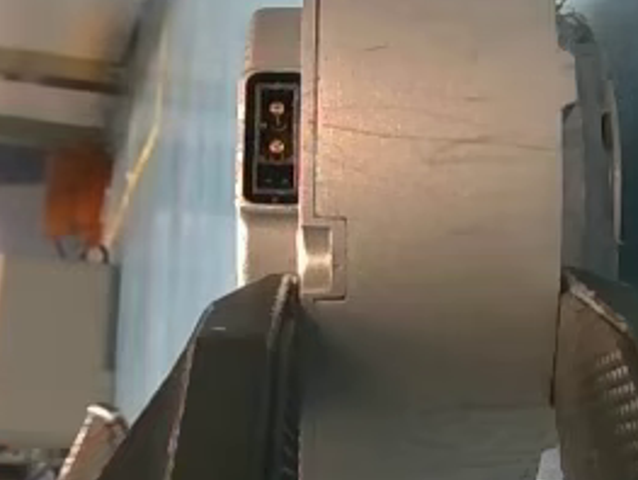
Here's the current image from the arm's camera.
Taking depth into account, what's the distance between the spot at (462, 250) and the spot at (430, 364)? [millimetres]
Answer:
12
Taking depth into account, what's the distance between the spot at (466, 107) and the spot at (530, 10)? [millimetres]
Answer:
14
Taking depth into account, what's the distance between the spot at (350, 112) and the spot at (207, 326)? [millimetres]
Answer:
26
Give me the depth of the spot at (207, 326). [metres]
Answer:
0.084
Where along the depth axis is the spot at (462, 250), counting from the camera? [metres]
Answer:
0.092
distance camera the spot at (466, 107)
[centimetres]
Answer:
9.4
